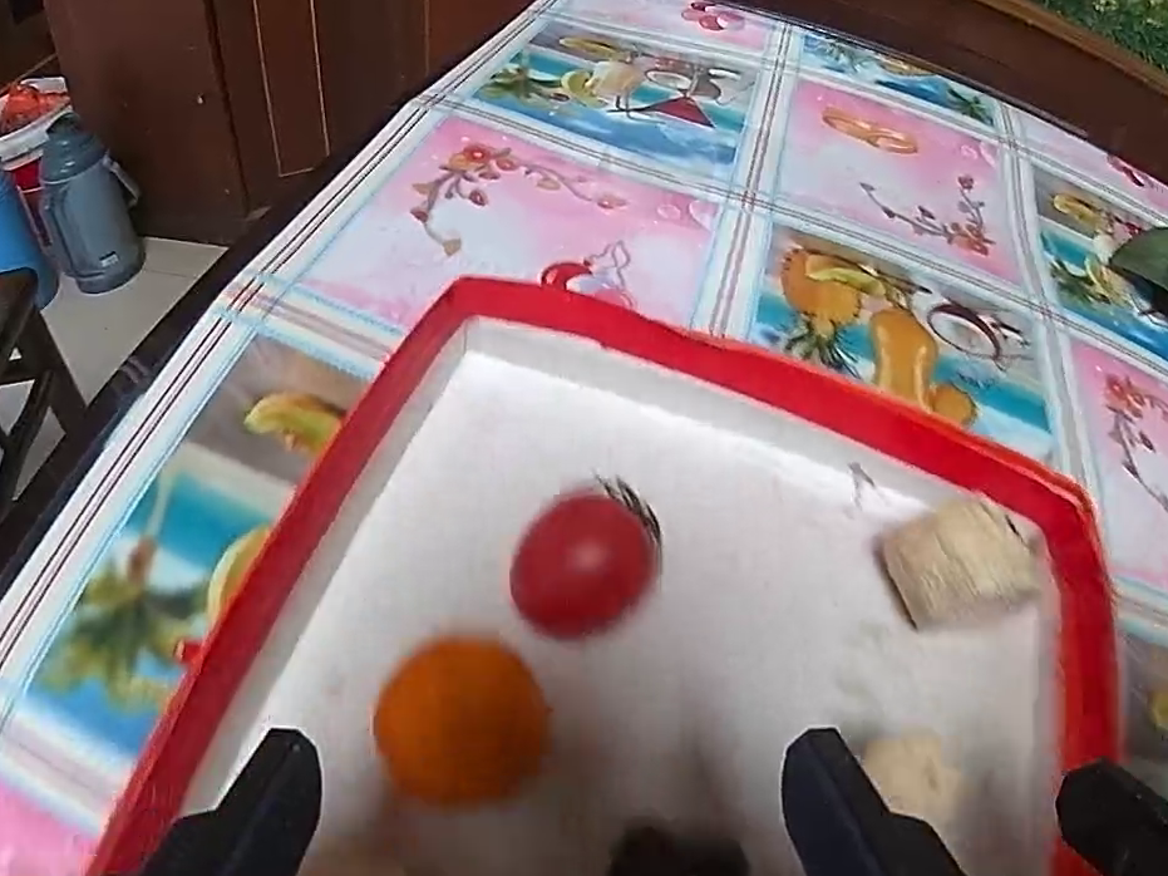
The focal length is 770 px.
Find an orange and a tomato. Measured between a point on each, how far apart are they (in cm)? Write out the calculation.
Orange: pixel (458, 722), depth ≈ 14.0 cm
Tomato: pixel (584, 562), depth ≈ 16.4 cm
Offset in the image plane ≈ 3.8 cm
Depth offset = 16.4 - 14.0 = 2.4 cm
Distance = √(offset in the image plane² + depth offset²) = √(3.8² + 2.4²) = 4.5 cm
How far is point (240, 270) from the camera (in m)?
0.227
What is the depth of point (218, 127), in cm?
113.1
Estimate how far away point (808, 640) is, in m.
0.185
